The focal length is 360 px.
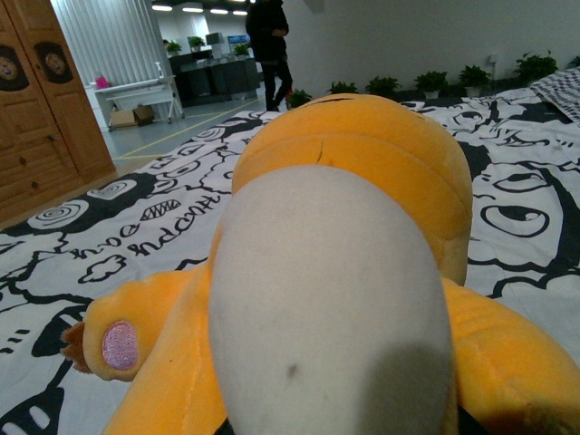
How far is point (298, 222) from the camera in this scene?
0.093 meters

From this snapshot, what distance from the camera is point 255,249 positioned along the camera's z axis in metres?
0.093

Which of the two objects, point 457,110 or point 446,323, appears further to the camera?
point 457,110

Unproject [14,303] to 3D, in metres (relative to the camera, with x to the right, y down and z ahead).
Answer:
(-0.364, 0.107, 0.470)

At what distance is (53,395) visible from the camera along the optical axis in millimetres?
315

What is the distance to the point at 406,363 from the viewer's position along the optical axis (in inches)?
3.11

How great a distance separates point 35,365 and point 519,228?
1.822 feet

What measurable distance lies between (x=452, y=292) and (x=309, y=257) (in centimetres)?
5.8

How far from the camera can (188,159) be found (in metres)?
1.007

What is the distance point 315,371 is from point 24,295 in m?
0.552

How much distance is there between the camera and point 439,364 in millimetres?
85

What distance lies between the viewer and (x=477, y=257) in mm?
392

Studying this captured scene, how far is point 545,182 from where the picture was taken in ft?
1.740

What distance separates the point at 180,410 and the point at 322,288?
0.044m

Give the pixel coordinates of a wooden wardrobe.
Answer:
(36, 109)

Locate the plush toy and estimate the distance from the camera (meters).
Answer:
(344, 273), 0.084 meters

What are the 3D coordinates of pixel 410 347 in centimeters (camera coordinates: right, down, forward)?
(2.7, 2.8, 8.1)

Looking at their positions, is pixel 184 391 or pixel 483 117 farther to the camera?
pixel 483 117
